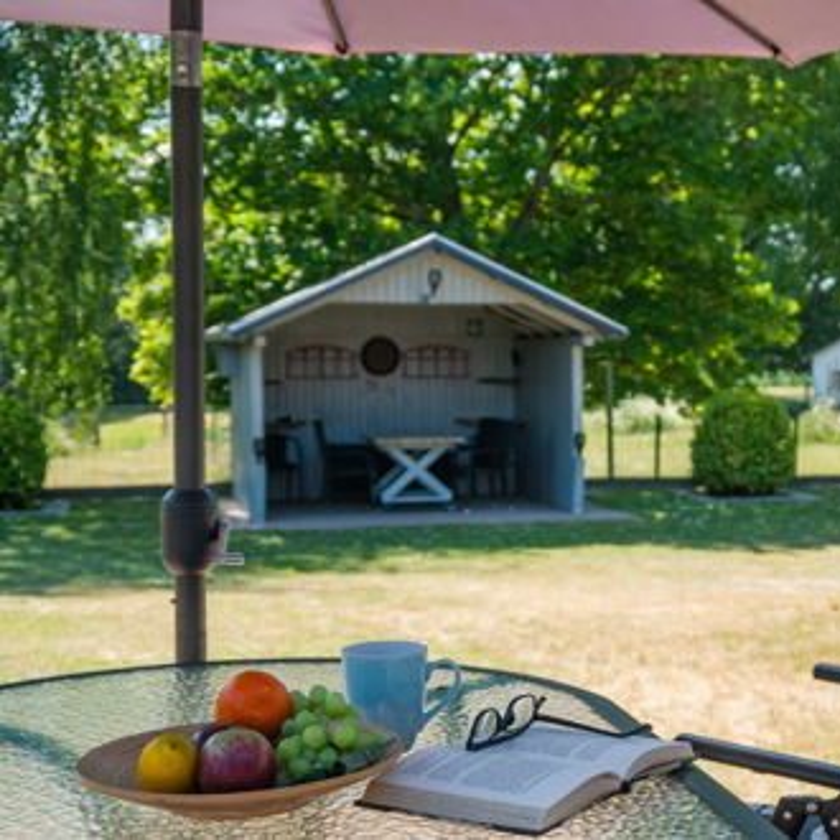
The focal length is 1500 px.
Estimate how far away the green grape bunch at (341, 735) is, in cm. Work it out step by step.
Edge pixels: (274, 742), (394, 742)
Real span ≈ 17.5 cm
Apparent span = 394 − 274 = 120 px
Depth = focal length × real span ÷ apparent span = 1500 × 17.5 ÷ 120 = 218.8 cm
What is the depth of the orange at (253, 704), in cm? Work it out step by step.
Edge pixels: (219, 692), (291, 713)
Real span ≈ 11.2 cm
Apparent span = √((291 − 219)² + (713 − 692)²) = 75 px
Depth = focal length × real span ÷ apparent span = 1500 × 11.2 ÷ 75 = 224.0 cm
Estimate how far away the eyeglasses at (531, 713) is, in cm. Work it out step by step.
Edge pixels: (464, 744), (652, 728)
Real span ≈ 33.0 cm
Apparent span = √((652 − 464)² + (744 − 728)²) = 189 px
Depth = focal length × real span ÷ apparent span = 1500 × 33.0 ÷ 189 = 261.9 cm
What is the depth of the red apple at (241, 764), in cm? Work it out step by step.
Edge pixels: (199, 759), (275, 759)
Real span ≈ 10.7 cm
Apparent span = 275 − 199 = 76 px
Depth = focal length × real span ÷ apparent span = 1500 × 10.7 ÷ 76 = 211.2 cm
